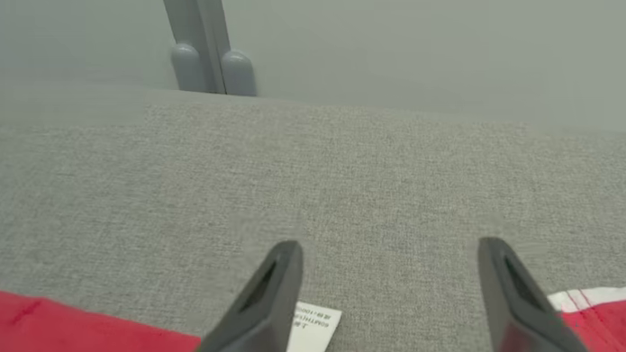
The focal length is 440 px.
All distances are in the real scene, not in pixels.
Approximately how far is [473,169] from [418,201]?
5.2cm

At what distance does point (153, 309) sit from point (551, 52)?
53.4 cm

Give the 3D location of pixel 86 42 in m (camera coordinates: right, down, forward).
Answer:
(-0.302, -0.178, 0.654)

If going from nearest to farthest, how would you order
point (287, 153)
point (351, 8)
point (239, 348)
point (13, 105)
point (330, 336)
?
point (239, 348) < point (330, 336) < point (287, 153) < point (13, 105) < point (351, 8)

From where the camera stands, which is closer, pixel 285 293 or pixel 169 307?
pixel 285 293

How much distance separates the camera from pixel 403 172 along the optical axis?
26.7cm

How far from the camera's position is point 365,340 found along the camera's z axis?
0.185 meters

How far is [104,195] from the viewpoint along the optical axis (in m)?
0.250

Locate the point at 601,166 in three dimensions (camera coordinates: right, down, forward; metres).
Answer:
(0.194, -0.007, 0.277)

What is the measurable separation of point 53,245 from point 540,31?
0.531m

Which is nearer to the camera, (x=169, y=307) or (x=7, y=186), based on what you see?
(x=169, y=307)

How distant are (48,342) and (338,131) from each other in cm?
20.1

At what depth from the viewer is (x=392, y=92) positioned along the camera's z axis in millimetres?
607

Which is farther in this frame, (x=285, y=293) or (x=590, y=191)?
(x=590, y=191)

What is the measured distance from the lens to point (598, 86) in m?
0.543

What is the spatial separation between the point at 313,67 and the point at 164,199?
399 millimetres

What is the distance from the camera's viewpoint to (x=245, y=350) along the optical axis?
7.7 cm

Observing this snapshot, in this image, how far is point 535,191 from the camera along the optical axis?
0.255 meters

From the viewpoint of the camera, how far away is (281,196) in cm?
24.9

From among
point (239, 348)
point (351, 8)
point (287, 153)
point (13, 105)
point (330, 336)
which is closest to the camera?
point (239, 348)

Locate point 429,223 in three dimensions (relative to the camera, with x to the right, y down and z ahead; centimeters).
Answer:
(6.3, 2.6, 23.4)

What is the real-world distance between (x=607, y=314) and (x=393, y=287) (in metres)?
0.091

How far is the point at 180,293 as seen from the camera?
0.668ft
